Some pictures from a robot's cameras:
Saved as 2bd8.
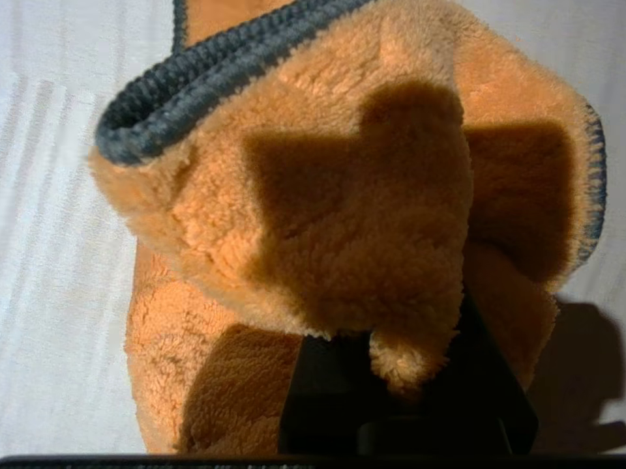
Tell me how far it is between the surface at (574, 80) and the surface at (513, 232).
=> 6 cm
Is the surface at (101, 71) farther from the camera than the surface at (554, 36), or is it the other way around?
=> the surface at (101, 71)
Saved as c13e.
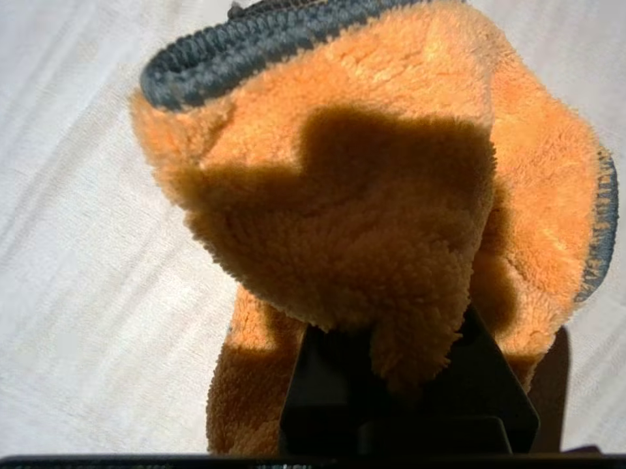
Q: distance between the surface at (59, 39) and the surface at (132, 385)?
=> 13 cm
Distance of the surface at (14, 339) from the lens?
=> 16 cm
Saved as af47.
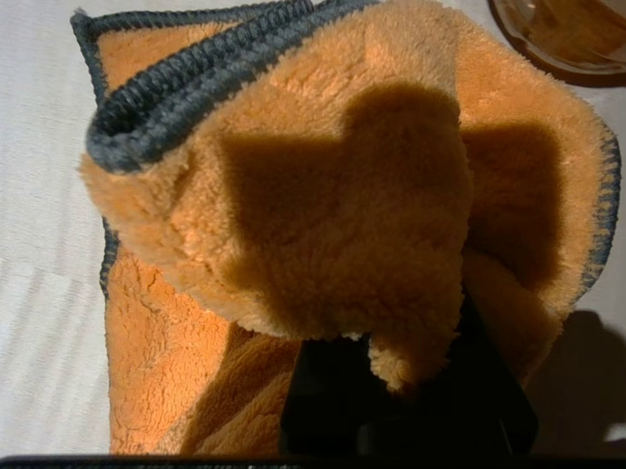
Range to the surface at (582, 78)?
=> 12 cm
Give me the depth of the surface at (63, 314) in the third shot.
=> 14 cm
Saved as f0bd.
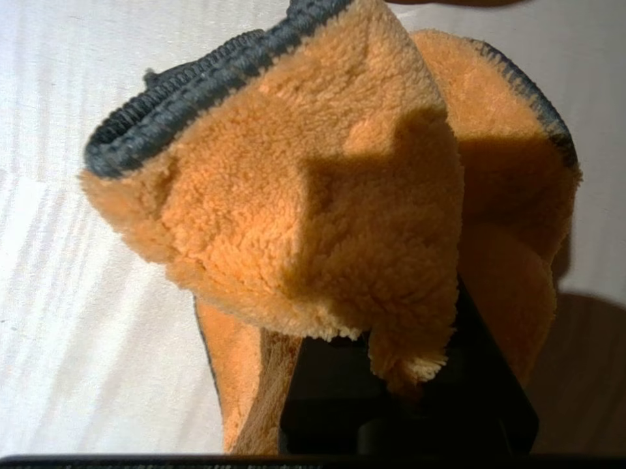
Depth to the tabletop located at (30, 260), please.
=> 19 cm
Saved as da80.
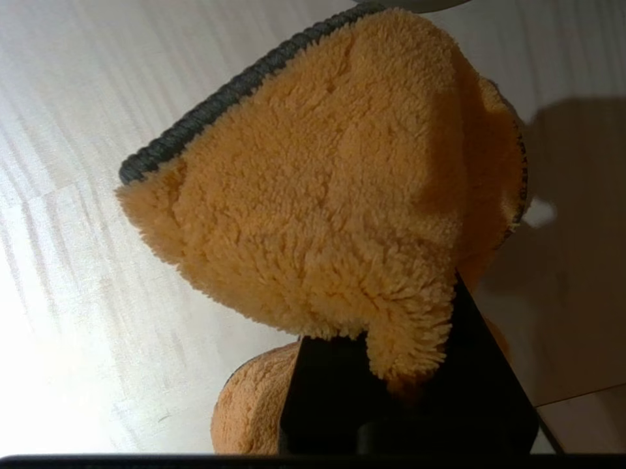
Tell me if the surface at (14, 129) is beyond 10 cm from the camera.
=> yes
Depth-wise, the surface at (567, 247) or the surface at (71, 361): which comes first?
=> the surface at (567, 247)
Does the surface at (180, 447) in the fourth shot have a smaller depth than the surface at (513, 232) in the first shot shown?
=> no
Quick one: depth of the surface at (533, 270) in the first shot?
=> 12 cm
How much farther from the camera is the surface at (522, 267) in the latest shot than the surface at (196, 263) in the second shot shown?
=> 7 cm
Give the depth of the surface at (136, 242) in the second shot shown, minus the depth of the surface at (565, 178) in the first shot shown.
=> 4 cm
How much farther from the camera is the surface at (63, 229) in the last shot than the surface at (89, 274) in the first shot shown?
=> 10 cm
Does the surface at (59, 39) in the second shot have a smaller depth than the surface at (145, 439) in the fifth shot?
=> yes
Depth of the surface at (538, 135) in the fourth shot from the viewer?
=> 10 cm
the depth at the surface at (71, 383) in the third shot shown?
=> 14 cm
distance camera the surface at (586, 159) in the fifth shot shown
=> 20 cm
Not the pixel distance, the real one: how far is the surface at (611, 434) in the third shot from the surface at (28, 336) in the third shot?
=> 19 cm
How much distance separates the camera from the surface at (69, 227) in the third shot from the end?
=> 14 cm
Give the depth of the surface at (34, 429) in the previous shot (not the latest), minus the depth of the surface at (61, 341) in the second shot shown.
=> 3 cm
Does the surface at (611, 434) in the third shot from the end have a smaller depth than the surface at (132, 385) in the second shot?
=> yes
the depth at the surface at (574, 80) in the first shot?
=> 13 cm
